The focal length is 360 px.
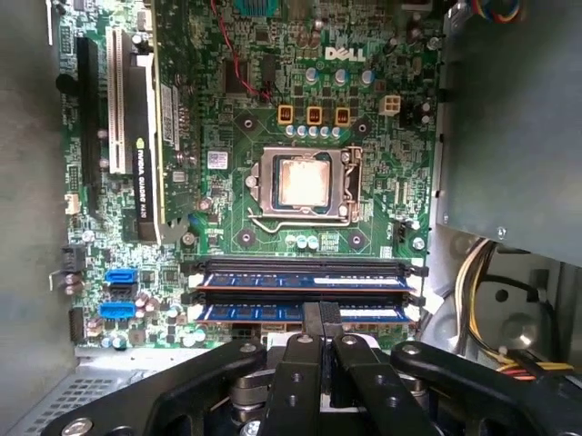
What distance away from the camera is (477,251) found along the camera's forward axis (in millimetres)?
240

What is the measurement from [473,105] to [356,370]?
18.0 cm

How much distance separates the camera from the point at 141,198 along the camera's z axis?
0.169m

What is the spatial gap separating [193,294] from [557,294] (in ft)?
0.873

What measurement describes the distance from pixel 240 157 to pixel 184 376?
0.164 metres

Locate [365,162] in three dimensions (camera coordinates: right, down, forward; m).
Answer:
(0.049, -0.040, 0.240)

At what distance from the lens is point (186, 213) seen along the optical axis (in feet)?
0.672

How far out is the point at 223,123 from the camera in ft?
0.768

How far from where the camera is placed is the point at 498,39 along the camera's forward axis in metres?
0.186

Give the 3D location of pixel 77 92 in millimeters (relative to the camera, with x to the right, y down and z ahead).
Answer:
(-134, -82, 223)

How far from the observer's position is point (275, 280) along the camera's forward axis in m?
0.227

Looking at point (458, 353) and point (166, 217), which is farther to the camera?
point (458, 353)

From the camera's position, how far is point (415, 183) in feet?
0.799

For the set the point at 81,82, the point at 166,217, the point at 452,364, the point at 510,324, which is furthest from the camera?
the point at 510,324

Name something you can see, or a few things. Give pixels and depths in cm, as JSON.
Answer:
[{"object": "green motherboard", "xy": [228, 109], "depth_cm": 23.3}, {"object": "processor socket", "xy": [303, 182], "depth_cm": 23.5}, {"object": "upright expansion card", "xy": [141, 136], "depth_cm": 16.5}]

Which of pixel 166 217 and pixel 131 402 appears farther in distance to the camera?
pixel 166 217

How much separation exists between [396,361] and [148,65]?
15.8 cm

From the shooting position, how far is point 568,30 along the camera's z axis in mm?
141
